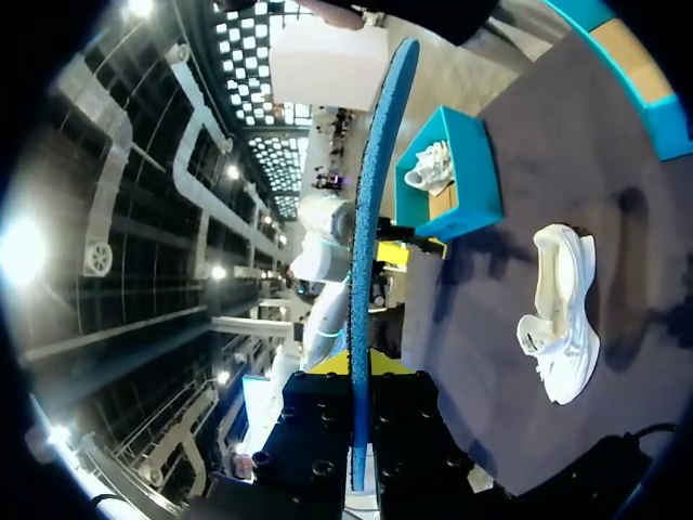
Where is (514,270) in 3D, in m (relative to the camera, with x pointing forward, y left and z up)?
(0.415, -0.332, -0.009)

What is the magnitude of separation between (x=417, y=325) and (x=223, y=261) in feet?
24.676

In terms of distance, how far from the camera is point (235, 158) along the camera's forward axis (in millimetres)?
6451

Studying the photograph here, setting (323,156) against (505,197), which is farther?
(323,156)

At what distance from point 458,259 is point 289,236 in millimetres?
7613

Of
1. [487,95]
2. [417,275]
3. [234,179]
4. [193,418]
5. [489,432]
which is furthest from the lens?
[234,179]

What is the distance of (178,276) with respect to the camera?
4483 millimetres

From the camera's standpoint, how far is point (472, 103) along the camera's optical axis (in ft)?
4.763

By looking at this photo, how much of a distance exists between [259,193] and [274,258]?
2523 millimetres

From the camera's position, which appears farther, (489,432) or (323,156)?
(323,156)

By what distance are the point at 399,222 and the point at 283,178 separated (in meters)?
7.932

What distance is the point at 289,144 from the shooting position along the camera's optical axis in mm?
6839

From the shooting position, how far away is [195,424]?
157.26 inches

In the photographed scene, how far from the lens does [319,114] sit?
6228mm

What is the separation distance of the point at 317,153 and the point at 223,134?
10.909 ft

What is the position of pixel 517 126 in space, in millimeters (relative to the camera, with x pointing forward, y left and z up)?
(361, -360, 325)

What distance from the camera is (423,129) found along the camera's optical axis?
1.815ft

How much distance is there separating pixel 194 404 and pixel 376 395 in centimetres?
741.5

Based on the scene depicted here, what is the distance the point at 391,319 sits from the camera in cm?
169.0

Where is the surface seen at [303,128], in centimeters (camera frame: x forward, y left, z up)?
(656.1, 197.0, 469.3)

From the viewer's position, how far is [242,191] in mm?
7135

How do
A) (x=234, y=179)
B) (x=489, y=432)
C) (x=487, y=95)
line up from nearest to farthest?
1. (x=489, y=432)
2. (x=487, y=95)
3. (x=234, y=179)

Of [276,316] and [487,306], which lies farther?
[276,316]
